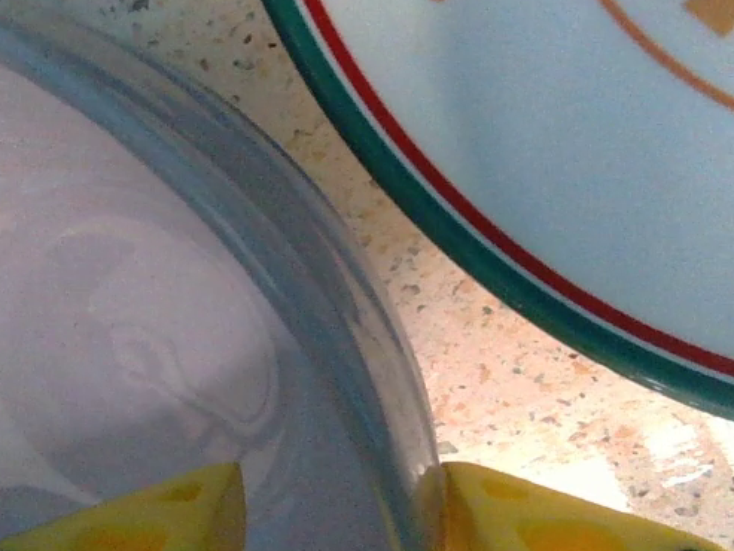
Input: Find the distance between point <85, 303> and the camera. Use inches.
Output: 5.1 inches
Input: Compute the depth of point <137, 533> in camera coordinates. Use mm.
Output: 69 millimetres
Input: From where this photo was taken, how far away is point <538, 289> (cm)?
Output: 8.0 centimetres
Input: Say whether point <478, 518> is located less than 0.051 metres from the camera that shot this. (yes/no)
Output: no
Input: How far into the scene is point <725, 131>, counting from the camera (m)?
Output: 0.083 metres
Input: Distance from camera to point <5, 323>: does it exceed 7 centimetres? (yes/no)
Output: yes
